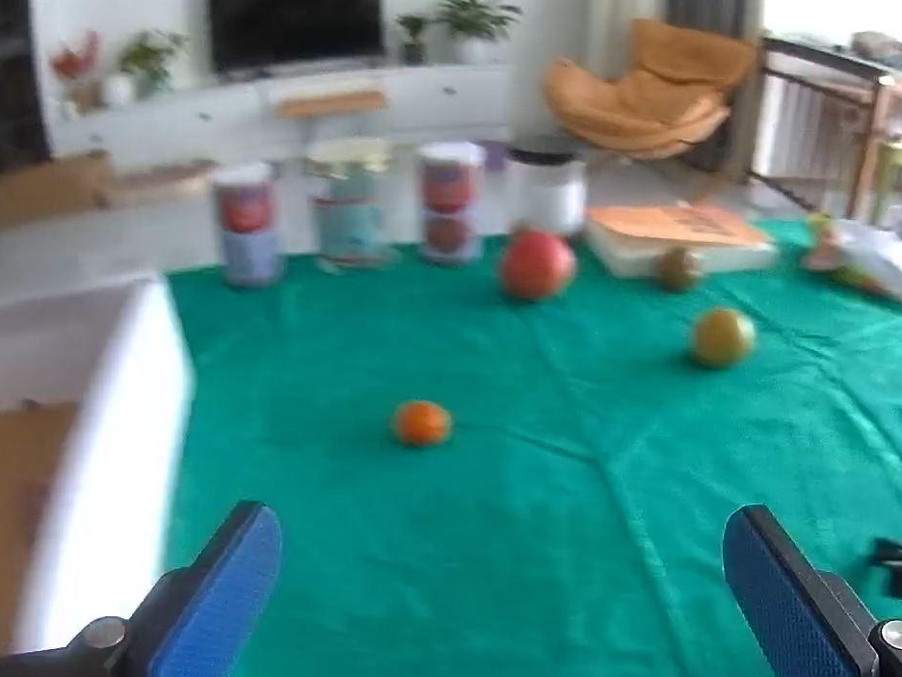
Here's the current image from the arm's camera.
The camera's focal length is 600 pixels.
Prompt: Does the red apple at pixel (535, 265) have a width below 40 millimetres?
Response: No.

Prompt: Imagine someone sliding the red apple over to the darker brownish-green fruit at pixel (723, 335). Right or left, in the image?
Response: Right.

